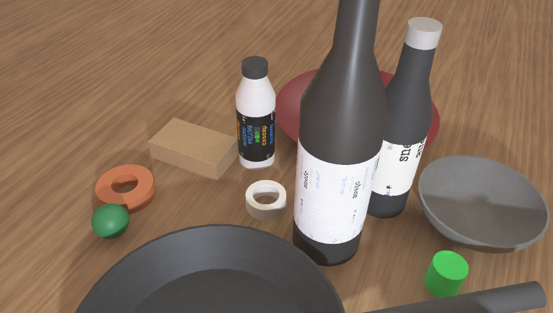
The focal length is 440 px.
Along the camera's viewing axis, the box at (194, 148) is 57 centimeters out.
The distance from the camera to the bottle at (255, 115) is 52 centimeters.
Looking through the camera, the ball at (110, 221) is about 47 centimeters away.
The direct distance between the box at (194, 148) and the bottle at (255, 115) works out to 10 centimeters.
